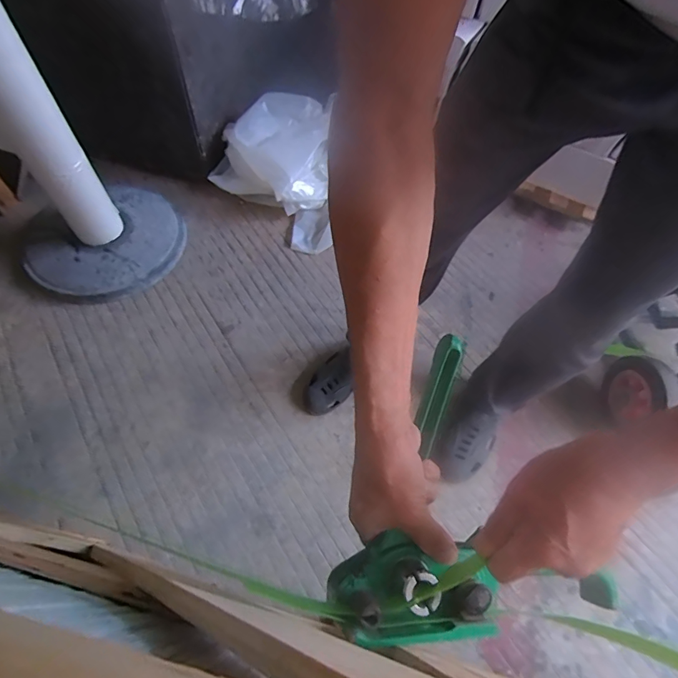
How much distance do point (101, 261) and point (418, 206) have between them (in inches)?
41.48

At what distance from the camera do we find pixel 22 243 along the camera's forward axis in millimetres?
1222

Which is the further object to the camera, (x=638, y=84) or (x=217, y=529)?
(x=217, y=529)

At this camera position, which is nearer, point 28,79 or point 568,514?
point 568,514

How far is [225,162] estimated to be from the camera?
4.337 feet

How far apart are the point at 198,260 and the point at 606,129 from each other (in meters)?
1.00

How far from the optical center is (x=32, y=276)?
3.606 ft

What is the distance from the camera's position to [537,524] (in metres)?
0.28

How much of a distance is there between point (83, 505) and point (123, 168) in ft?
3.62

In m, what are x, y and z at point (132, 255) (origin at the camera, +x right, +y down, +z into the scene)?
(-0.567, -0.230, 1.116)

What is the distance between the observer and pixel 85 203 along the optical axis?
3.309ft

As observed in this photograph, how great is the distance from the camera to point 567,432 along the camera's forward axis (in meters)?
0.92

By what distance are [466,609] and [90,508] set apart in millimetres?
779

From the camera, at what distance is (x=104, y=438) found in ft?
2.95

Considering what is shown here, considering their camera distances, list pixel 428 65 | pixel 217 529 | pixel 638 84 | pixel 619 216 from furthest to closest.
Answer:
1. pixel 217 529
2. pixel 619 216
3. pixel 638 84
4. pixel 428 65

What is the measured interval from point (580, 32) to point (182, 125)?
1150 mm

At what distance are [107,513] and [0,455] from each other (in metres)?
0.26

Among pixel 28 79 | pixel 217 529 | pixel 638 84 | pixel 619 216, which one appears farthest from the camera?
pixel 28 79

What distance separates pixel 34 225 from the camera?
126.8 cm

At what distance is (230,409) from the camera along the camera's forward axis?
93.1 centimetres

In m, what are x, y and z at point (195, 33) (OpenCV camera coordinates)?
(-0.379, -0.808, 1.077)

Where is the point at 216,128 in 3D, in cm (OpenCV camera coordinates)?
(-40.1, -69.0, 133.7)
